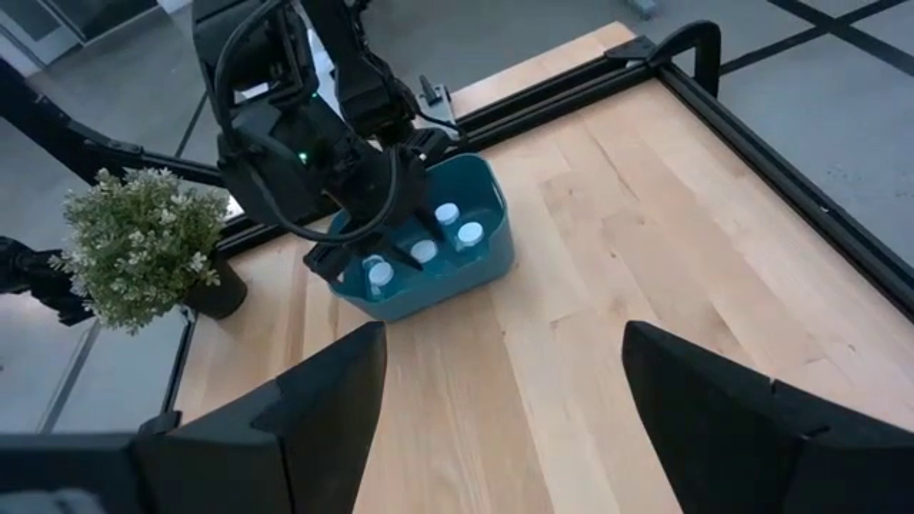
- Please indicate whether the teal bin seen at 446,280 is to the right or left of the gripper jaws in the image.
A) left
B) right
- A
- Along the camera's axes, how far is it from the bottle seen at 382,270 to the teal bin seen at 446,280 in each of left/right, up/down and forward/back?
A) right by 6.7 cm, down by 1.0 cm, back by 0.8 cm
B) left by 6.7 cm, down by 1.0 cm, back by 0.8 cm
- A
